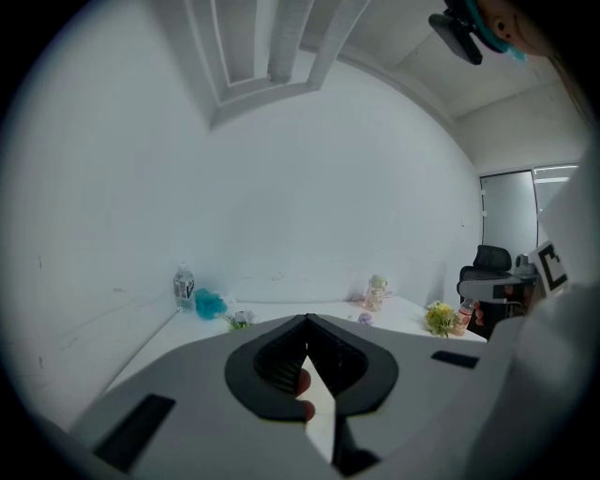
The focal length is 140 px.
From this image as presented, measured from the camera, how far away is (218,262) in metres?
0.58

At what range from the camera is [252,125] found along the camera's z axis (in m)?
0.56

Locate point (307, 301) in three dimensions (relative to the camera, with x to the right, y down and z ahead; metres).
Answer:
(0.024, 0.302, 0.688)

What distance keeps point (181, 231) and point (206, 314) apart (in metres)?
0.34

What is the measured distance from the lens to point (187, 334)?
0.32 m

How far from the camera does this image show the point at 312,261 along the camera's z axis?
678mm

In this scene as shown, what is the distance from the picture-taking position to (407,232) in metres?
0.81

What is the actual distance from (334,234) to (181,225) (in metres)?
0.68

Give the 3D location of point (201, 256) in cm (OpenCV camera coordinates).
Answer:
(-46.1, 6.5, 55.8)

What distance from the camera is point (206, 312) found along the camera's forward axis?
43.7cm

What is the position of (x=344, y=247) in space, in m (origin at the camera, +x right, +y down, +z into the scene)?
(0.213, 0.026, 0.711)

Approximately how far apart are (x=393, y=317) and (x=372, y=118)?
46.75 inches

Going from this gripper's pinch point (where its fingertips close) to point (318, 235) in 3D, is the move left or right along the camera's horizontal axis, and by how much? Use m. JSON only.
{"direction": "right", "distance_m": 0.065}

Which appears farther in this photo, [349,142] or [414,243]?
[414,243]

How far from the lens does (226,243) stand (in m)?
0.58

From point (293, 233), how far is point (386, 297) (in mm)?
709

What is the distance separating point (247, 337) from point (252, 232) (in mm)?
578

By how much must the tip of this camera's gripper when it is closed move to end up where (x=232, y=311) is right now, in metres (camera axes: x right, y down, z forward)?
(-0.298, 0.235, 0.407)

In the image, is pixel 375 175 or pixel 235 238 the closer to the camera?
pixel 235 238

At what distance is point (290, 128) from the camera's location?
603mm

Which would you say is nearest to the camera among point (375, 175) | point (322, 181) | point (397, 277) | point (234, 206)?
point (234, 206)

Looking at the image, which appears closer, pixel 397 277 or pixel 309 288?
pixel 309 288

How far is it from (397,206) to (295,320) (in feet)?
3.10

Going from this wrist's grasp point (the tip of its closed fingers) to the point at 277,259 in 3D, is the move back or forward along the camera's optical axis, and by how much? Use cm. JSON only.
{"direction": "forward", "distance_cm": 52.9}

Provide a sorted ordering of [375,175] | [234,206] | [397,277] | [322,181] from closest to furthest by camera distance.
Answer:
[234,206], [322,181], [375,175], [397,277]

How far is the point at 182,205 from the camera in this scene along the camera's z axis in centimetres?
44.7

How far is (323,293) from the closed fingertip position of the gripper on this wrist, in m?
0.64
